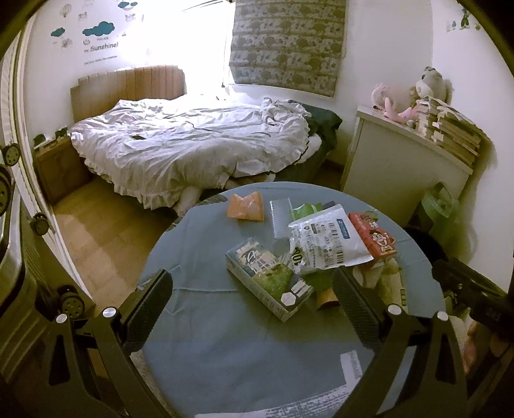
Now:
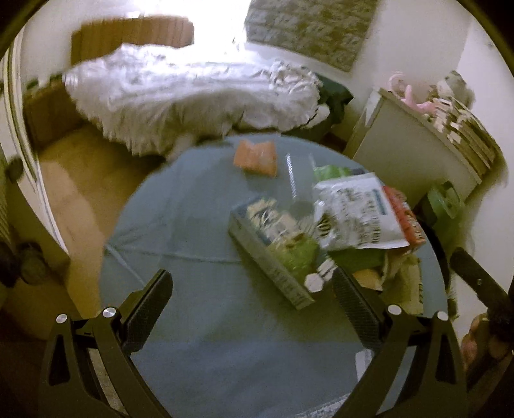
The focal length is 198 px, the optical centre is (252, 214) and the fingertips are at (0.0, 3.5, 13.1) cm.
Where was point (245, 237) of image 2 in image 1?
[238, 272]
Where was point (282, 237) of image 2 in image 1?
[263, 269]
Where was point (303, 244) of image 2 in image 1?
[279, 272]
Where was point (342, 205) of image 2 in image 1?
[308, 238]
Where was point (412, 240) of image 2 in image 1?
[377, 254]
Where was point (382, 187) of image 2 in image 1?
[347, 215]
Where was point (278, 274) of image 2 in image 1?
[262, 296]
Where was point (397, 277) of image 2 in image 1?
[379, 285]
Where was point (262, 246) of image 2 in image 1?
[248, 277]
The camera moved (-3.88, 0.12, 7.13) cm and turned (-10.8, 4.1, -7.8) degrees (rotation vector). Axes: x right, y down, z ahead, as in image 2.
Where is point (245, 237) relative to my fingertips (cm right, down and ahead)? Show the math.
In image 1: (238, 272)
Lens distortion: small
Without the rotation = (238, 272) rotated by (10.8, -4.1, 7.8) degrees = (219, 230)
Parallax in x = 219 − 245 = -26 px
Pixels from centre = 219 − 252 = -33 px
Depth = (focal length × move right − pixels from centre × move ahead) ÷ parallax = (198 × (-3.88) − (-33) × 7.13) ÷ (-26) = (-768.24 − (-235.29)) ÷ (-26) = -532.95 ÷ (-26) = 20.5 cm
Right of the camera = (x − centre x) × depth ÷ focal length = (245 − 252) × 20.5 ÷ 198 = -0.7 cm
Down from the camera = (y − centre y) × depth ÷ focal length = (237 − 214) × 20.5 ÷ 198 = 2.4 cm
Offset = (right, down, depth) − fingertips = (-0.7, 2.4, 20.5) − (0.0, 3.5, 13.1) = (-0.7, -1.1, 7.4) cm
Between the fingers? no
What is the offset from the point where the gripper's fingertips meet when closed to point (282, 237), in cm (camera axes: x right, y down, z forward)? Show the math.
In image 1: (263, 269)
Lens distortion: small
Without the rotation = (263, 269) rotated by (10.8, -4.1, 7.8) degrees = (244, 230)
Parallax in x = 244 − 282 = -38 px
Pixels from centre = 244 − 252 = -8 px
Depth = (focal length × move right − pixels from centre × move ahead) ÷ parallax = (198 × (-3.88) − (-8) × 7.13) ÷ (-38) = (-768.24 − (-57.04)) ÷ (-38) = -711.2 ÷ (-38) = 18.7 cm
Right of the camera = (x − centre x) × depth ÷ focal length = (282 − 252) × 18.7 ÷ 198 = 2.8 cm
Down from the camera = (y − centre y) × depth ÷ focal length = (237 − 214) × 18.7 ÷ 198 = 2.2 cm
Offset = (right, down, depth) − fingertips = (2.8, 2.2, 18.7) − (0.0, 3.5, 13.1) = (2.8, -1.3, 5.6) cm
Between the fingers? no
